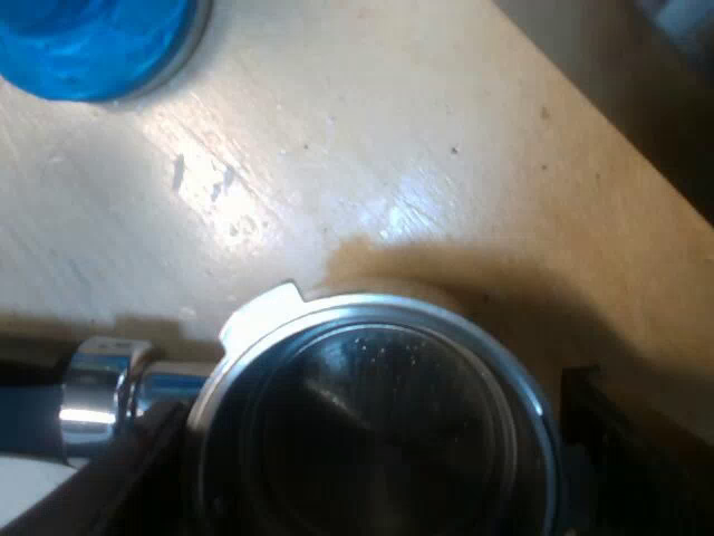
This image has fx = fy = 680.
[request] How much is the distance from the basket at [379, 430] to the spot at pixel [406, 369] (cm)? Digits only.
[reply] 1.4
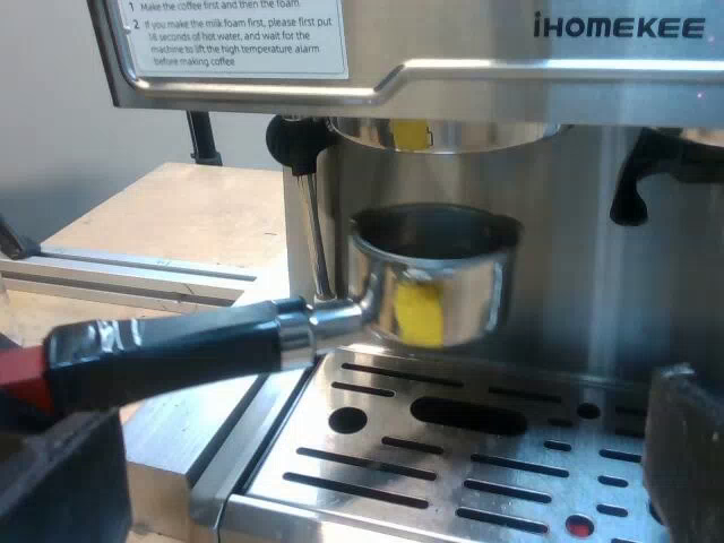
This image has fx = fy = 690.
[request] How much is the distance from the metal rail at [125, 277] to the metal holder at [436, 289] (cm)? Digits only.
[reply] 38.1
